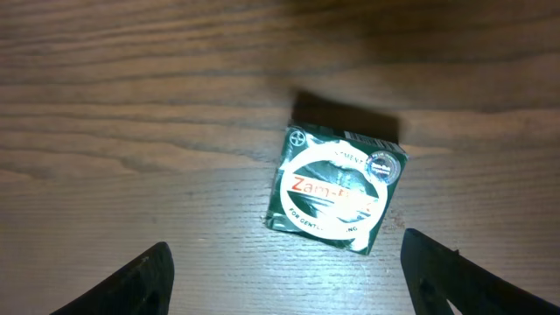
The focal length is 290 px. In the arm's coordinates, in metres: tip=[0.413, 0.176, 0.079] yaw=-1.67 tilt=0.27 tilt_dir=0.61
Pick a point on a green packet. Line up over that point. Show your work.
Green packet: at (339, 171)
Where the gripper would land: (298, 197)
Offset right in the image ≈ 0.021 m
Offset up in the image ≈ 0.015 m
Image right, in the arm's axes = (cos(yaw), sin(yaw)) = (cos(-1.67), sin(-1.67)) = (-0.099, -0.995)
Image up, in the arm's axes = (-sin(yaw), cos(yaw)) = (0.995, -0.099)
Move = offset right * image right + offset up * image up = 0.021 * (-0.099, -0.995) + 0.015 * (0.995, -0.099) = (0.013, -0.022) m
Goal = tip + move = (0.413, 0.176) + (0.013, -0.022) = (0.426, 0.154) m
Distance to move = sqrt(0.013^2 + (-0.022)^2) = 0.026 m
Lined up before moving (within 0.02 m)? 0.026 >= 0.02, so no
